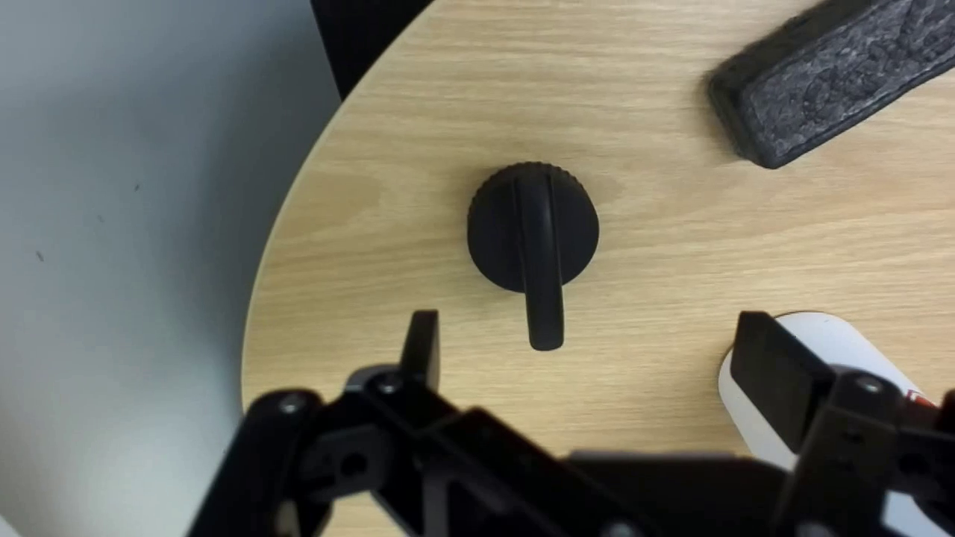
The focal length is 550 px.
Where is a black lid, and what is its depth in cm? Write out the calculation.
Pixel: (504, 227)
Opposite edges: (467, 230), (583, 271)
Apparent size = √((583 - 467)² + (271 - 230)²) = 123 px
Actual size ≈ 6.6 cm
Distance from the camera = focal length · actual size / apparent size = 550 · 6.6 / 123 = 29.5 cm
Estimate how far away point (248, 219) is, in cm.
47.7
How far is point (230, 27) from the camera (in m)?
0.52
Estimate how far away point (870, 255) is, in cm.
31.5
